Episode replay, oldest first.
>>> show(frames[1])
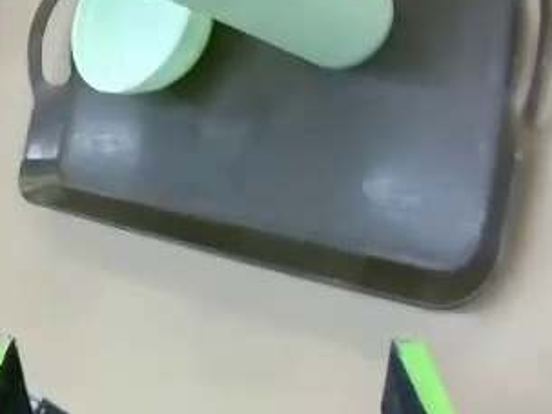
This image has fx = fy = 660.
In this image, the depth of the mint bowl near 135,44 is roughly 44 centimetres.
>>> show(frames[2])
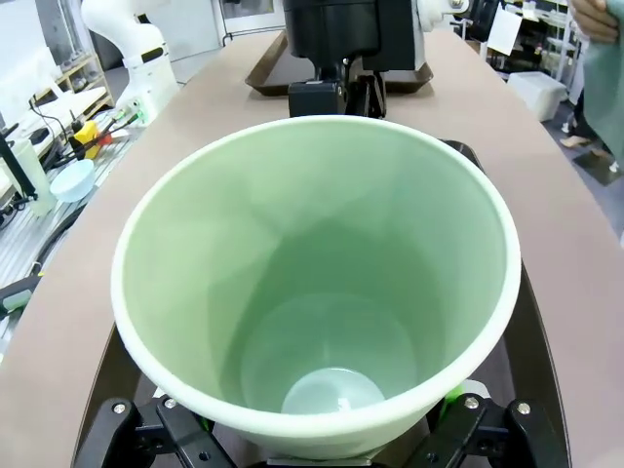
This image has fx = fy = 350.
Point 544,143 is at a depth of 37 centimetres.
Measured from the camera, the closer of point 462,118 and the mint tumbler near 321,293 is the mint tumbler near 321,293.
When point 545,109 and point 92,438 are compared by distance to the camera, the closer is point 92,438.
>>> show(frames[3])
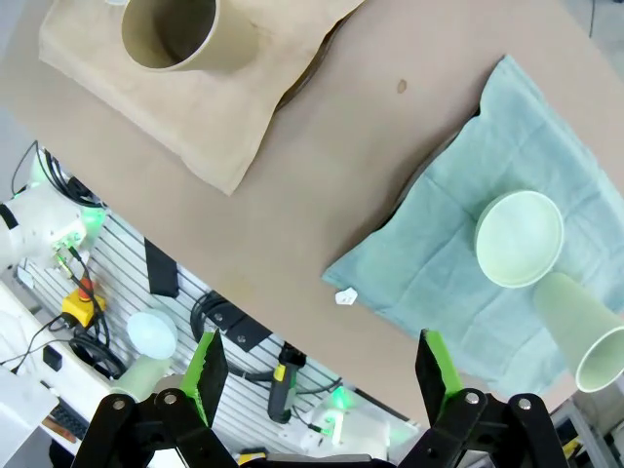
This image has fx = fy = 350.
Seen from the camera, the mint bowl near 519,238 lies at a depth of 37 centimetres.
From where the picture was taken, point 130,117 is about 40 centimetres away.
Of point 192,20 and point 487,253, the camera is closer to point 192,20.
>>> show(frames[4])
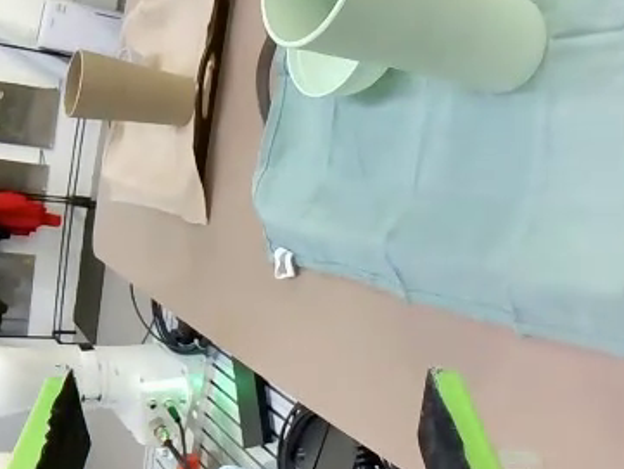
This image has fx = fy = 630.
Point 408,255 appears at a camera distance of 43 centimetres.
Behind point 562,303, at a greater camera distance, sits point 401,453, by 11 centimetres.
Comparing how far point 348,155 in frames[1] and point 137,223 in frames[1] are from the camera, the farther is point 137,223 in frames[1].
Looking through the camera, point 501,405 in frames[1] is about 32 centimetres away.
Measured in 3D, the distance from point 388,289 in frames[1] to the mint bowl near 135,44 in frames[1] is 24 centimetres.
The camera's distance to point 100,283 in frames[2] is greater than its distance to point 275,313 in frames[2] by 14 centimetres.
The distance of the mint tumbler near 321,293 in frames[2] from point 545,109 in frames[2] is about 265 centimetres.
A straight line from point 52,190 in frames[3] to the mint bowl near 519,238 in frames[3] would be 78 centimetres long.
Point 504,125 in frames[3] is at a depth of 34 centimetres.
